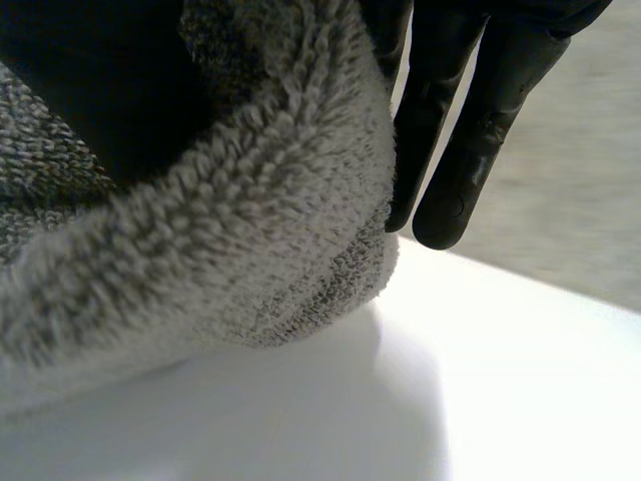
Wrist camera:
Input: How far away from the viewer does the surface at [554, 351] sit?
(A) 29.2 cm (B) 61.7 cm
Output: A
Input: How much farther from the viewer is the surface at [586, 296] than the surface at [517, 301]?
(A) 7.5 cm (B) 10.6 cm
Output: B
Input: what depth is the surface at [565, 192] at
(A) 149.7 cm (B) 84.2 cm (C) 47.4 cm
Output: C
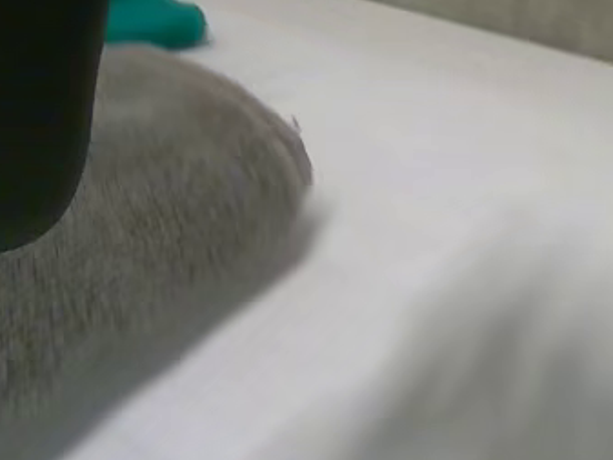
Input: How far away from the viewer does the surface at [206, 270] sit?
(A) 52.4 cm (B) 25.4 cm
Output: B
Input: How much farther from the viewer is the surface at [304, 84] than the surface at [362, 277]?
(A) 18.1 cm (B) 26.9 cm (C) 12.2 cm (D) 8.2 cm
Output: A
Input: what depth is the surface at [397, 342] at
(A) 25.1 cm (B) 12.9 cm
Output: A
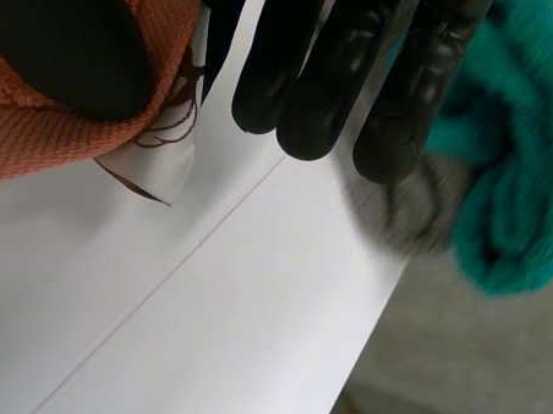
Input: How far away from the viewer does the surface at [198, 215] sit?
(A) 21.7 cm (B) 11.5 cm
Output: A
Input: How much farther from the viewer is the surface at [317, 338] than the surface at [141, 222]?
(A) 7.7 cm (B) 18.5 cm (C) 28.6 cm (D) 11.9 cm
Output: A
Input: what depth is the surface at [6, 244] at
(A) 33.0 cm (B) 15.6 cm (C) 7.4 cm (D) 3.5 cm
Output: B
